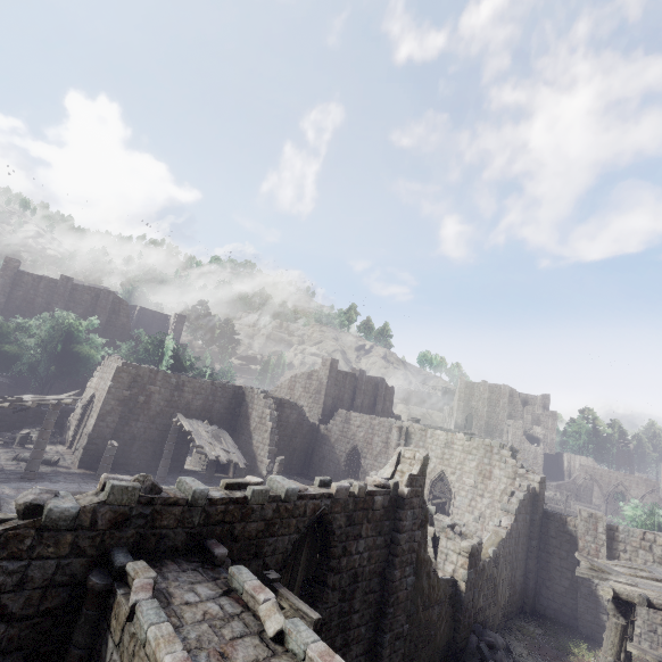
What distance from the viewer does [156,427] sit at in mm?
25843

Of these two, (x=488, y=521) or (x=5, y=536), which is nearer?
(x=5, y=536)

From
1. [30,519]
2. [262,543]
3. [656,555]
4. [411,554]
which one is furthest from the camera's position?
[656,555]

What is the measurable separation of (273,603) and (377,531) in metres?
6.94

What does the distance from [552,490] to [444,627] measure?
2321 inches

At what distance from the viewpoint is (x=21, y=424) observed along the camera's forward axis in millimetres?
27764

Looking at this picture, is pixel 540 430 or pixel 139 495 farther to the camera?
pixel 540 430

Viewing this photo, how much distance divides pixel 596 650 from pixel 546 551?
15.0 feet

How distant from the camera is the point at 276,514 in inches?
352

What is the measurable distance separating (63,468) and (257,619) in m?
22.1

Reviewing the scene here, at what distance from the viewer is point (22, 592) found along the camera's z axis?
5505mm

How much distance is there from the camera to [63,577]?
5877 mm

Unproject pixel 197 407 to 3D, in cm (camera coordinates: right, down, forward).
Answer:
(-1038, 598, 2808)

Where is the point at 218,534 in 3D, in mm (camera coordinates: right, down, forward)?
(-2399, 4333, 7842)

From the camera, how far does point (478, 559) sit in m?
16.5

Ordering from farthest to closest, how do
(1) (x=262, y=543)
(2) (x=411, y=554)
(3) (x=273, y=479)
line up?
(2) (x=411, y=554)
(3) (x=273, y=479)
(1) (x=262, y=543)

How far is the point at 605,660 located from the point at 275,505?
11.2 metres

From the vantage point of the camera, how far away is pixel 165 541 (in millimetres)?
7028

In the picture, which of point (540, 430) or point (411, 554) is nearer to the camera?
point (411, 554)

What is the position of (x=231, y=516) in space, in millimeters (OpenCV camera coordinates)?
(-2187, 4072, 8039)

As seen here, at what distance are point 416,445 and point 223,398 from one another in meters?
16.0

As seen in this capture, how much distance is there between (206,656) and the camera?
4.79 meters

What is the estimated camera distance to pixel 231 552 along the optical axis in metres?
8.09
